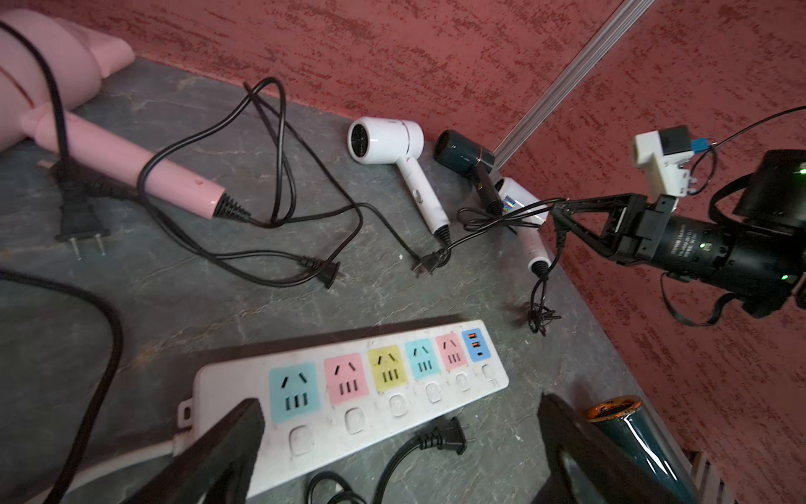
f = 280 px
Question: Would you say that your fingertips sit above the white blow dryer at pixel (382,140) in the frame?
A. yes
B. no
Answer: B.

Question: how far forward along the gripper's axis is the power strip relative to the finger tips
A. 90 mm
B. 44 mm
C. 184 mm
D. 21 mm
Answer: A.

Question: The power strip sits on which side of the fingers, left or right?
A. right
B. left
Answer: B.

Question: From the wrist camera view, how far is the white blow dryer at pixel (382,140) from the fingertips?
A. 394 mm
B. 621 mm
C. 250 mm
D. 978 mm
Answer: A.

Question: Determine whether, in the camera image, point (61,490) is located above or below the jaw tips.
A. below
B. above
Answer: A.

